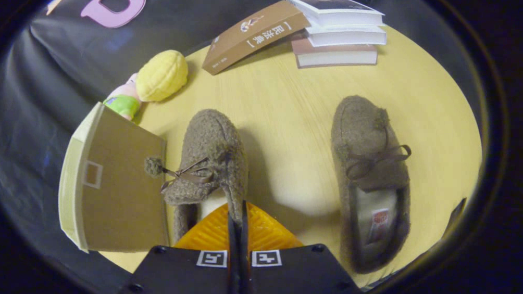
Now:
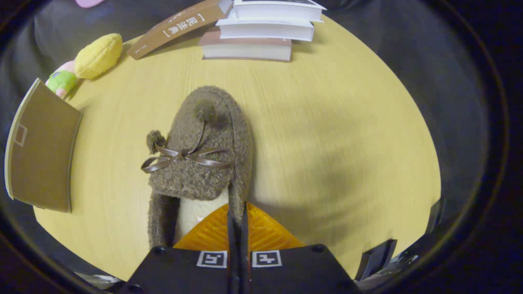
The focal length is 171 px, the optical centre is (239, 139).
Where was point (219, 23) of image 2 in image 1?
[310, 31]
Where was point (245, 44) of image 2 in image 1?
[339, 51]
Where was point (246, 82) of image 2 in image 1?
[355, 87]
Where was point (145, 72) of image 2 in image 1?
[236, 85]
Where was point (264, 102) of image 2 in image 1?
[378, 104]
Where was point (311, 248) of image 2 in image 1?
on the gripper
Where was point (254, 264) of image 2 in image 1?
on the gripper
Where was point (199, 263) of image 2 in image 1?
on the gripper
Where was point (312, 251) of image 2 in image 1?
on the gripper
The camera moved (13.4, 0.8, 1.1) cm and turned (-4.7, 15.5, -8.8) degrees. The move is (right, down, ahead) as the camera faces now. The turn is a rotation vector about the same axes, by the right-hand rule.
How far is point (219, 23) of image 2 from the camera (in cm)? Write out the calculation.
Match in image 1: (310, 31)
Lens distortion: too large to triangulate
Depth by eye ≈ 23.7 cm
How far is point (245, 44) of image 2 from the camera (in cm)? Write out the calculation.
Match in image 1: (339, 51)
Lens distortion: too large to triangulate
Depth by eye ≈ 25.0 cm
